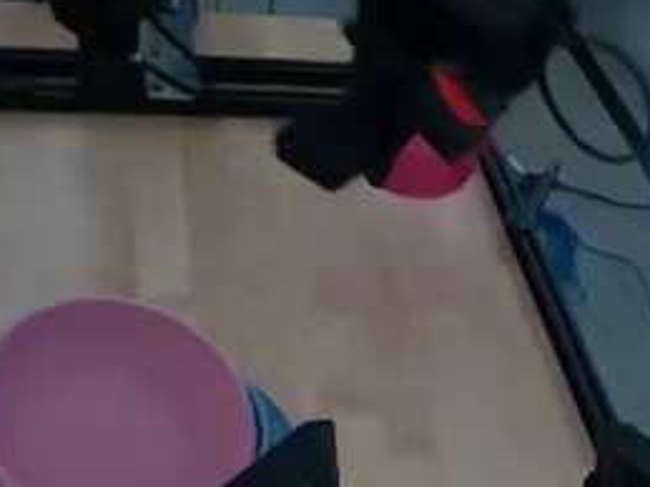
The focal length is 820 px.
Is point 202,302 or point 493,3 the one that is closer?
point 493,3

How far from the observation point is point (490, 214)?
811mm

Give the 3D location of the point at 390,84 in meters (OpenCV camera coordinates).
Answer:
(0.045, -0.106, 0.557)

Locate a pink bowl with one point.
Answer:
(116, 417)

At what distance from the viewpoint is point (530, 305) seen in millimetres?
733

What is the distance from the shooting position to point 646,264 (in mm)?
1902

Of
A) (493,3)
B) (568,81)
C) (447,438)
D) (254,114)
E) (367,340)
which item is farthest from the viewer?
(568,81)

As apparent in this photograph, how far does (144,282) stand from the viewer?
2.241ft

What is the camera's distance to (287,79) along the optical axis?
88.7 centimetres

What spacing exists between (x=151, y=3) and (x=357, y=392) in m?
0.392

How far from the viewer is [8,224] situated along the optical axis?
2.313ft

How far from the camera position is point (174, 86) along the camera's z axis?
0.836 metres

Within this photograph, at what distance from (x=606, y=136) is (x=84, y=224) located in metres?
1.857

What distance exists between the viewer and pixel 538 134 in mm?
2225

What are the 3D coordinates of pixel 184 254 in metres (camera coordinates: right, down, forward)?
(-0.119, 0.011, 0.712)

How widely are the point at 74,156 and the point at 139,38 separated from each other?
5.13 inches

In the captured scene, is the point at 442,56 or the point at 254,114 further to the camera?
the point at 254,114

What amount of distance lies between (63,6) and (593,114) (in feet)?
6.126
